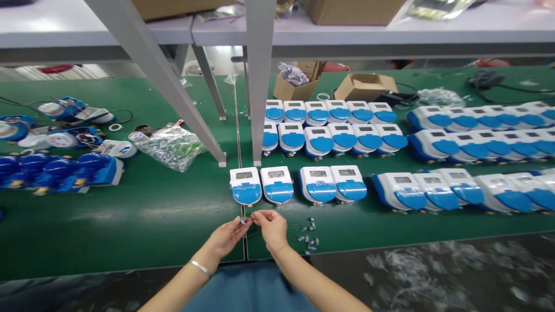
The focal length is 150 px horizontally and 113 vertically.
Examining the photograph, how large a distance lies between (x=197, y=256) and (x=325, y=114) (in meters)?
0.728

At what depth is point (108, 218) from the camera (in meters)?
0.414

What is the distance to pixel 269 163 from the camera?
0.602m

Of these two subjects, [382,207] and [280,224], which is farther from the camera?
[382,207]

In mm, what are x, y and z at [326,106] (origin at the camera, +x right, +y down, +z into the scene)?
(206, -279, 679)

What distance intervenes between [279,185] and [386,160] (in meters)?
0.523

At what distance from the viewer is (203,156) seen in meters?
0.589

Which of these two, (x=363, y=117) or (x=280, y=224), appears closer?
(x=280, y=224)

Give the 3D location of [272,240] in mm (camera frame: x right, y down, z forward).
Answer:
(-13, 253, 326)

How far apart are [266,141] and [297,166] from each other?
18.0cm

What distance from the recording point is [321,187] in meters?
0.461

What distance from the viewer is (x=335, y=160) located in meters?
0.651

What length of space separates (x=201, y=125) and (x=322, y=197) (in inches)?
16.42

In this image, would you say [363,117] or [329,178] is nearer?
[329,178]

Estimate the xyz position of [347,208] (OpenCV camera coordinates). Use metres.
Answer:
(0.240, 0.246, 0.544)

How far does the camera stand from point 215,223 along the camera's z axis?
1.502 ft

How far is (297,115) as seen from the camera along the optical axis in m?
0.638

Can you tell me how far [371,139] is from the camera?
1.969 feet

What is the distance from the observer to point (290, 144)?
1.812 feet

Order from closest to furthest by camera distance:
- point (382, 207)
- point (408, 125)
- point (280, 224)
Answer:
point (280, 224) → point (382, 207) → point (408, 125)

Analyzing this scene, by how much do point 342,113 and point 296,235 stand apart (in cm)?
63.7

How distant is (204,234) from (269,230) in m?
0.257

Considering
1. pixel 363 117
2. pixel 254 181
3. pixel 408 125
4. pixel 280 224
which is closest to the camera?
pixel 280 224
